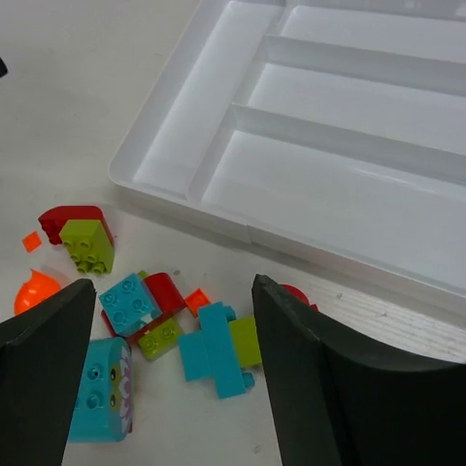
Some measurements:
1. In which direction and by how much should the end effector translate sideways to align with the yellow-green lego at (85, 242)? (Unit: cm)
Left: 7.5 centimeters
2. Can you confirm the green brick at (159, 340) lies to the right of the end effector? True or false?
False
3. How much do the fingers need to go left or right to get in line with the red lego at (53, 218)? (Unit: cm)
Left: 10.9 centimeters
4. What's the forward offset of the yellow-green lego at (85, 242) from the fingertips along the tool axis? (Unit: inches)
4.5 inches
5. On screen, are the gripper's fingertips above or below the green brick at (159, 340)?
Above
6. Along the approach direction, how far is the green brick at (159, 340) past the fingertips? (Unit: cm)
4.5 centimeters
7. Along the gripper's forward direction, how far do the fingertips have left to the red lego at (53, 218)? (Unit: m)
0.145 meters
